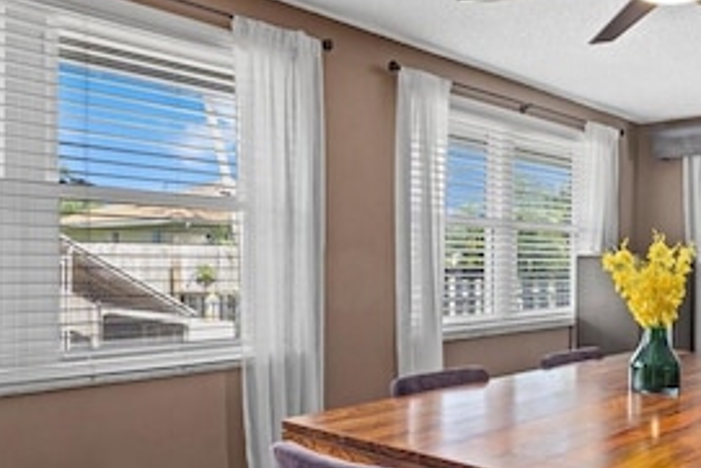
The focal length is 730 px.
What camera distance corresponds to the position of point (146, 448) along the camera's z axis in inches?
113

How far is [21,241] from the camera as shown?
2.67 metres

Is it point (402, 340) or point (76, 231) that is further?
point (402, 340)

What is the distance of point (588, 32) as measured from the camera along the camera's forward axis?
3419mm

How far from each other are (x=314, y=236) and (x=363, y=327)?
0.57m

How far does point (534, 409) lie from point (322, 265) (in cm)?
146

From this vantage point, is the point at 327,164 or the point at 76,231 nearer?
the point at 76,231

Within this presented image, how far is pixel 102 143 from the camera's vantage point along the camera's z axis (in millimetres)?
2917

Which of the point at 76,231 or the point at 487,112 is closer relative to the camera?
the point at 76,231

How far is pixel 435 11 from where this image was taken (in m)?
3.32

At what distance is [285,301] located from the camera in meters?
3.19

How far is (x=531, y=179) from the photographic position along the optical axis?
15.4 ft

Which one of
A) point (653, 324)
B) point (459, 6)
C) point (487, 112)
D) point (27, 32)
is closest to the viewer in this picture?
point (653, 324)

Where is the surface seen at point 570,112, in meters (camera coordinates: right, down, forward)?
(1.50, -0.82, 4.83)

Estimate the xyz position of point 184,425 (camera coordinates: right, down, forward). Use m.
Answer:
(-0.62, 0.76, 2.99)

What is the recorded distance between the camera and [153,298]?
9.93 feet

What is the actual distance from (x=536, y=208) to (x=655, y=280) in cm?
257

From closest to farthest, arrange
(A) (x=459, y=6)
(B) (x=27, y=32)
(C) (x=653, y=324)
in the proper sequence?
(C) (x=653, y=324) → (B) (x=27, y=32) → (A) (x=459, y=6)

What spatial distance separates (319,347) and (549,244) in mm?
2198

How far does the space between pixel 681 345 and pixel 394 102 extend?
9.42 ft

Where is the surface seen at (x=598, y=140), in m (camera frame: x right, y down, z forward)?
(1.75, -0.65, 4.95)

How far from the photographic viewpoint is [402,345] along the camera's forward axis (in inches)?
142

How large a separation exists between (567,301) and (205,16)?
3075 millimetres
